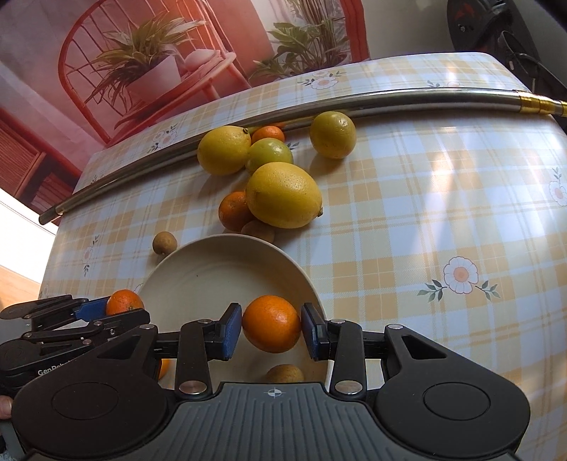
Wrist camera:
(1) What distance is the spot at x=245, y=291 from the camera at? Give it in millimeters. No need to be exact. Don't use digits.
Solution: Two hundred twenty-two millimetres
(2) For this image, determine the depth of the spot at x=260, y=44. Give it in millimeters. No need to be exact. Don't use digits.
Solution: Five hundred eighty-three millimetres
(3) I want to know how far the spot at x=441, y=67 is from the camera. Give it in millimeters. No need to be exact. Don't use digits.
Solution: Two hundred fifty-eight millimetres
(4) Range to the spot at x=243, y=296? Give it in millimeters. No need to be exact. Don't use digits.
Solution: Two hundred twenty-one millimetres
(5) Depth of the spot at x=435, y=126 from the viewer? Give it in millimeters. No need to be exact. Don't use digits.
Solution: Two hundred twenty-two millimetres
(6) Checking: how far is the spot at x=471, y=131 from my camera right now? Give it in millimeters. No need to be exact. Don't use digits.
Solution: Two hundred three millimetres
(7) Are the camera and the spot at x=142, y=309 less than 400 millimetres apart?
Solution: Yes
